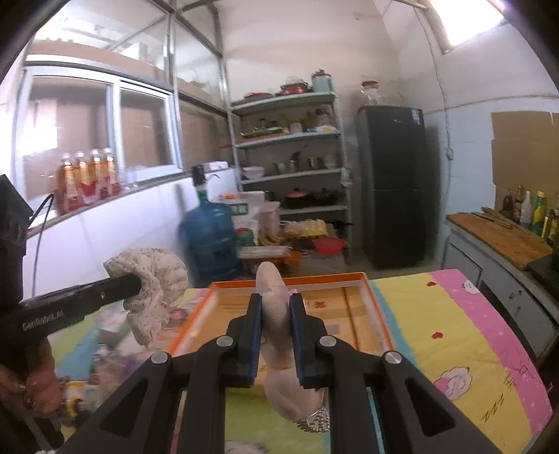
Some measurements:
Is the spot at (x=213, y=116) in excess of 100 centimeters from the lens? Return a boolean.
True
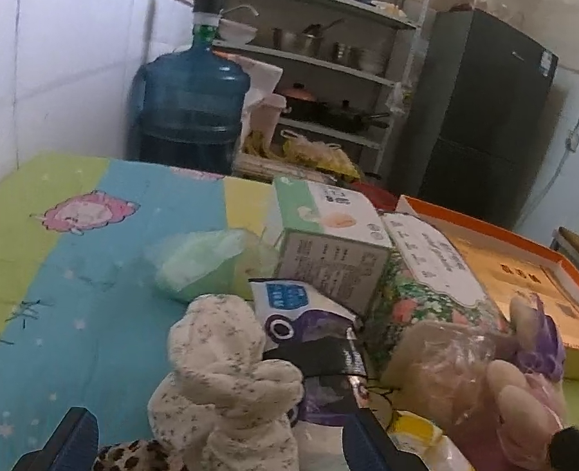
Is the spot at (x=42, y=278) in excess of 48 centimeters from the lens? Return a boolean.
False
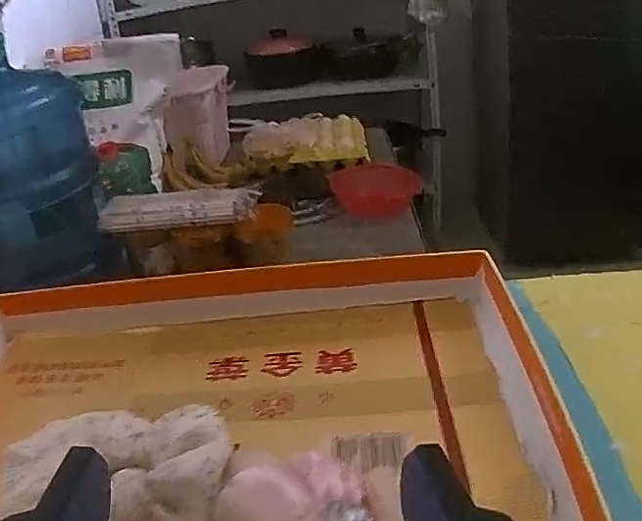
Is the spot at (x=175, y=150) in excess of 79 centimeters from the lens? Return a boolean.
True
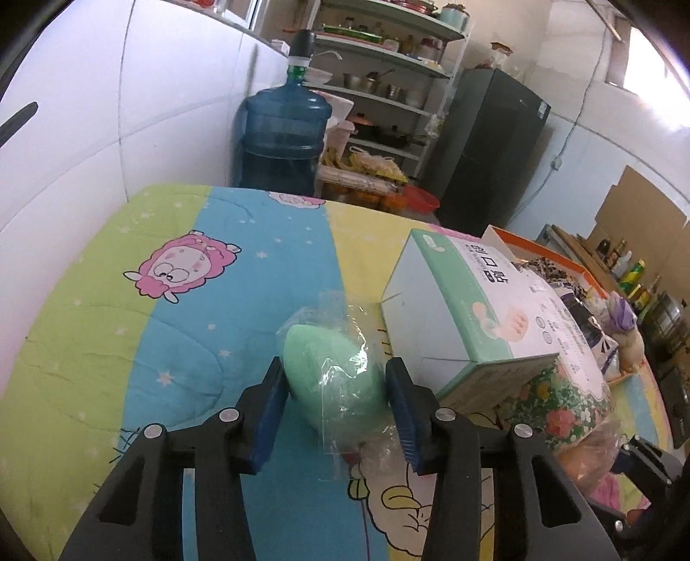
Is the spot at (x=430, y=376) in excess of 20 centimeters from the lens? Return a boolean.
False
